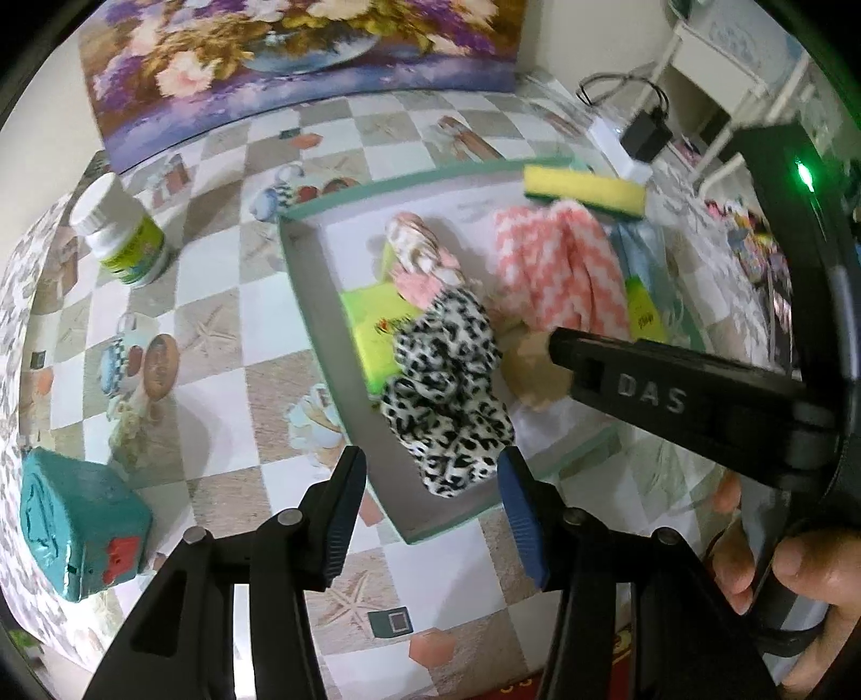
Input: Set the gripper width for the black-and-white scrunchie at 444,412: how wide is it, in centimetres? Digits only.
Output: 5.7
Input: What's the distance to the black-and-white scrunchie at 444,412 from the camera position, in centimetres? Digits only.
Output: 15.4
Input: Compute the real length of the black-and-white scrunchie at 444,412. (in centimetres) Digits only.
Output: 8.0
